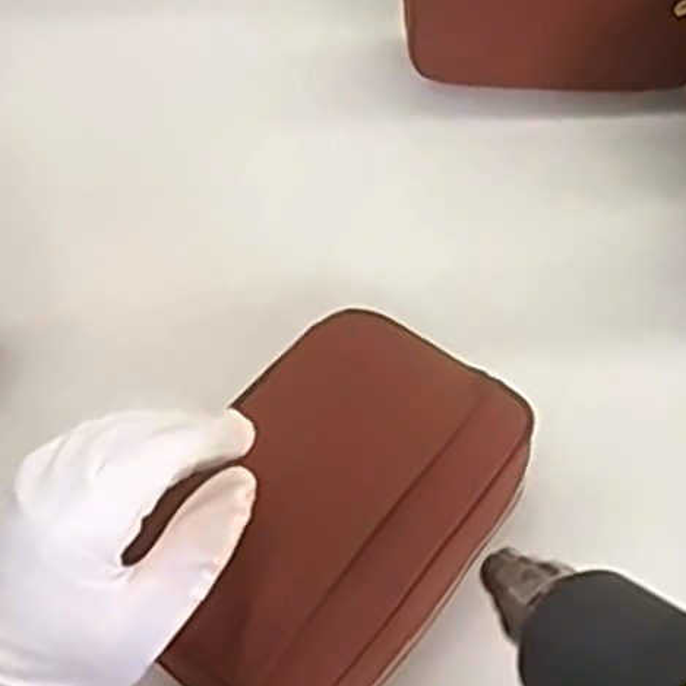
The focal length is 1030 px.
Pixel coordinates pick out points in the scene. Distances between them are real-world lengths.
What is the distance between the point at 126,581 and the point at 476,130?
405mm

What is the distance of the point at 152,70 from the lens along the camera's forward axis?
2.352 ft

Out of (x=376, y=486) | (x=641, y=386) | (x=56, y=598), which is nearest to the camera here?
(x=56, y=598)

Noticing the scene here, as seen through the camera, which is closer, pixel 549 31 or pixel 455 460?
pixel 455 460

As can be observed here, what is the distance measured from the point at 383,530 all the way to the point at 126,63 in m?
0.43

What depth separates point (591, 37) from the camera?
62.2cm

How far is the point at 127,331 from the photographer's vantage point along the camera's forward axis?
60.7 cm

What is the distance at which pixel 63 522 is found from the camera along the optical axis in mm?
366

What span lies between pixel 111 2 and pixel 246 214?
0.22 metres

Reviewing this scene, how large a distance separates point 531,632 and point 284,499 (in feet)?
0.44

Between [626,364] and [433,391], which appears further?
[626,364]

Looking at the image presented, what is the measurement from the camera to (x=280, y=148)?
67.7 centimetres

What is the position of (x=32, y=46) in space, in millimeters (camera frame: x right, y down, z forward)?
(-217, -208, 727)

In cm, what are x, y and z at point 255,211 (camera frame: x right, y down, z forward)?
(-5.6, -8.3, 65.3)

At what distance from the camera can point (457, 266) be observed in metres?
0.62

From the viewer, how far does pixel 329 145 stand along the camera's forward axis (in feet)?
2.21

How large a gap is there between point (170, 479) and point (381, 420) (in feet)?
0.39

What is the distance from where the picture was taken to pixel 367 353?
1.597 feet

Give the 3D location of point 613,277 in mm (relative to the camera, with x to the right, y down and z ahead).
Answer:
(160, -39, 603)

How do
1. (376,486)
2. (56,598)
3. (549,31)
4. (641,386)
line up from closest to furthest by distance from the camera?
(56,598)
(376,486)
(641,386)
(549,31)

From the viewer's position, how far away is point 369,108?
0.69 m

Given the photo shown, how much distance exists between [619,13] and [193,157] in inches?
11.02

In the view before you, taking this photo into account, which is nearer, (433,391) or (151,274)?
(433,391)
